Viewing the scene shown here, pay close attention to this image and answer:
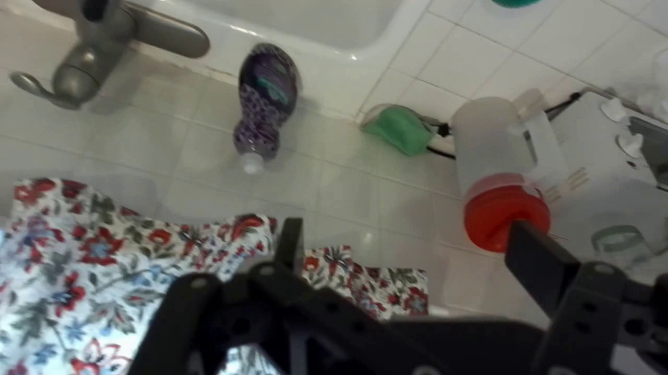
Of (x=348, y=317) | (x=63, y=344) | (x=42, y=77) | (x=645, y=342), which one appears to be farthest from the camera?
(x=42, y=77)

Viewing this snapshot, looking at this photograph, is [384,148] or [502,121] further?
[384,148]

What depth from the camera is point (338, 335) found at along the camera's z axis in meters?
0.08

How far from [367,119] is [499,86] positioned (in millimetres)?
234

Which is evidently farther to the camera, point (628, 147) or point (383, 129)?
point (383, 129)

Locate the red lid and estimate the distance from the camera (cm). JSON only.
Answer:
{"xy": [498, 211], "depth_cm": 55.7}

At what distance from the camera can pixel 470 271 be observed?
0.66 metres

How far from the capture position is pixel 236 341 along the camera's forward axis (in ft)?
0.38

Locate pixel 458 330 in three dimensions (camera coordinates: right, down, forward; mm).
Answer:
(30, 35, 92)

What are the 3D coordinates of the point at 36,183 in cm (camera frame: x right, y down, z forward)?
(-31.0, -0.5, 39.8)

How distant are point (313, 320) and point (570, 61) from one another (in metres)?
0.68

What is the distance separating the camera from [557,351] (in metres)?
0.07

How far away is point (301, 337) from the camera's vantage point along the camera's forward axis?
94mm

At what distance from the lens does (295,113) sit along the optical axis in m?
0.69

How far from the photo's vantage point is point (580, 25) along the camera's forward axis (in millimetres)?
558

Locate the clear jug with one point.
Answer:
(487, 137)

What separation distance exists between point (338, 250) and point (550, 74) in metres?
0.46

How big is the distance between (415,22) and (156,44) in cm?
40.0

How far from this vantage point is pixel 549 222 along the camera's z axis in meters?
0.55
